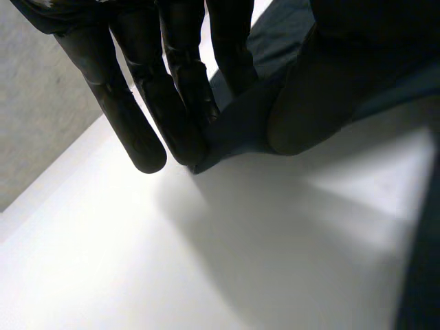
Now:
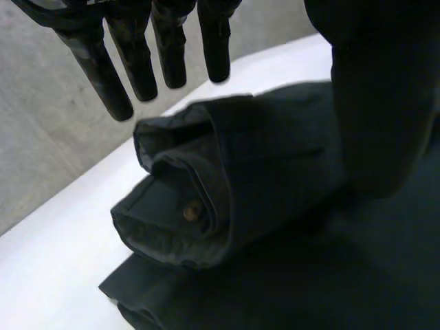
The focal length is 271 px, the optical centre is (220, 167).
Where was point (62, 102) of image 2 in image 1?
out of view
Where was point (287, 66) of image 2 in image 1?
out of view
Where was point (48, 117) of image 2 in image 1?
out of view
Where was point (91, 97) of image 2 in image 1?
out of view
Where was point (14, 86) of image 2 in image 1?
out of view
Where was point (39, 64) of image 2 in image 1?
out of view
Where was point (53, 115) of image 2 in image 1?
out of view
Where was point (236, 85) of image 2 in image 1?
out of view
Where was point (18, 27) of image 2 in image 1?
out of view
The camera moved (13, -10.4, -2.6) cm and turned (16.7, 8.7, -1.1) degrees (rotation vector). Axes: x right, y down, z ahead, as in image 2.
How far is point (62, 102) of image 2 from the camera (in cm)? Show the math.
Same point in image 1: out of view, so can't triangulate
Depth by eye: about 63.2 cm
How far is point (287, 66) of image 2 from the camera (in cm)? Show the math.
Same point in image 1: out of view, so can't triangulate
Depth by eye: about 60.2 cm
